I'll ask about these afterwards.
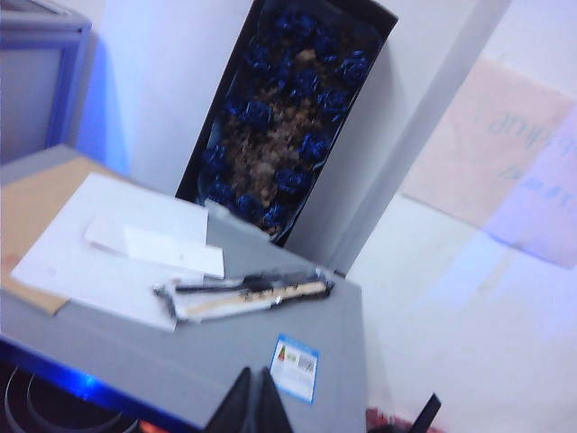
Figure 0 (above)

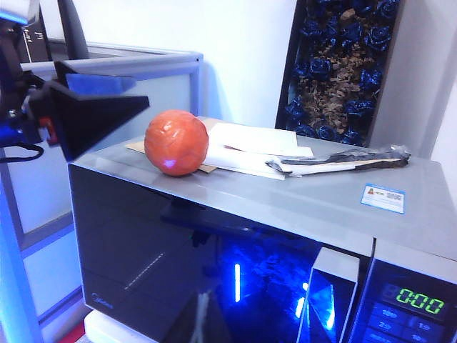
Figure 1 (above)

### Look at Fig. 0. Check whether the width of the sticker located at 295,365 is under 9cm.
yes

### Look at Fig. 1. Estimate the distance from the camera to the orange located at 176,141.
Its depth is about 35.5cm.

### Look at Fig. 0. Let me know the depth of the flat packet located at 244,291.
Roughly 43.1cm.

